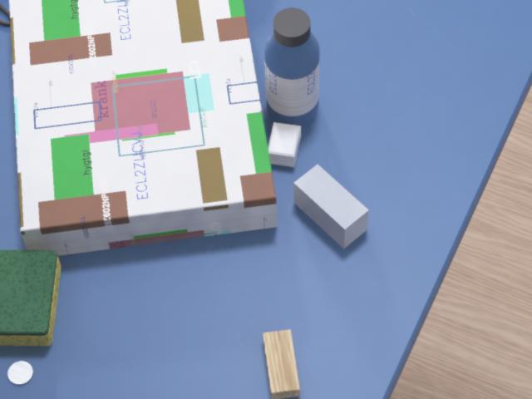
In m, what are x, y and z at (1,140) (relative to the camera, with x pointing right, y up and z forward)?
(-0.228, 0.050, 1.149)

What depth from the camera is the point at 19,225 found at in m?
1.10

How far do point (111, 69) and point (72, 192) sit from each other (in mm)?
124

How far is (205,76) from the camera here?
1121 mm

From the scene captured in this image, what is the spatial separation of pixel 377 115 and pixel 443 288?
71.1 cm

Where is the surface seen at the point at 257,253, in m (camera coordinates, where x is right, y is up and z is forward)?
(-0.007, -0.044, 1.086)

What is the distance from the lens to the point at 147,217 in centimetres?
105.7

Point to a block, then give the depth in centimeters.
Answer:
[281, 364], 102.0 centimeters

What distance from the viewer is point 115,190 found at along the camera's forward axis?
3.493 feet

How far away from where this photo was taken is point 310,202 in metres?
1.08

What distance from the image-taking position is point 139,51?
1.14m

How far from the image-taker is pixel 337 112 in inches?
45.53

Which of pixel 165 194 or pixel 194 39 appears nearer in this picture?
pixel 165 194

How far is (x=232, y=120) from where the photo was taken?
109.8cm

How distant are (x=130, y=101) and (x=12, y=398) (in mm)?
261

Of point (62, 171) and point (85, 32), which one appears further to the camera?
point (85, 32)

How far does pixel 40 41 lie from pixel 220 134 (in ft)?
0.60

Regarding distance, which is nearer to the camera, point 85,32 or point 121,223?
point 121,223
